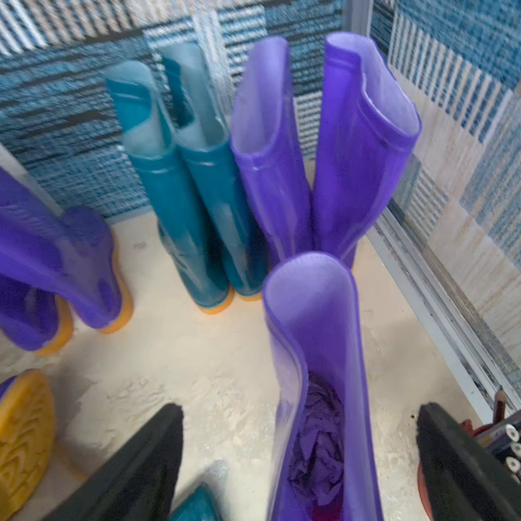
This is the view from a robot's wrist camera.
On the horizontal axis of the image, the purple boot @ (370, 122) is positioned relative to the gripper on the right.
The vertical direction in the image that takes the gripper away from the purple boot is down.
